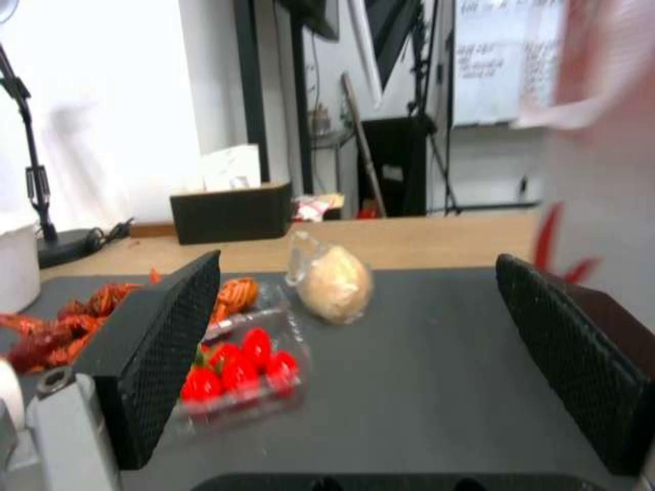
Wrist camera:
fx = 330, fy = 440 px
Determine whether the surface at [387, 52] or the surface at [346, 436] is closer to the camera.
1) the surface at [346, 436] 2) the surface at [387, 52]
1
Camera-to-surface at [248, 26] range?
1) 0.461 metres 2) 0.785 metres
2
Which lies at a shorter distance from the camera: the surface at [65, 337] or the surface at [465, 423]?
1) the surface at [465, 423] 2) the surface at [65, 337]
1
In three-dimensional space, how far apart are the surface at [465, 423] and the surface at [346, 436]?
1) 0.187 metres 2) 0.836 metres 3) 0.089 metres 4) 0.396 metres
3
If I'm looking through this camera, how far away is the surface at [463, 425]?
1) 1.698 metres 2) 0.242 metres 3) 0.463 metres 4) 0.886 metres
2
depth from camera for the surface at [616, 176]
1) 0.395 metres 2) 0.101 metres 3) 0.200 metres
3
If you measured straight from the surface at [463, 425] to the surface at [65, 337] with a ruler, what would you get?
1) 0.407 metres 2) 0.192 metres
1
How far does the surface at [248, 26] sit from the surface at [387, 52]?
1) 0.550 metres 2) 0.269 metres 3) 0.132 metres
1
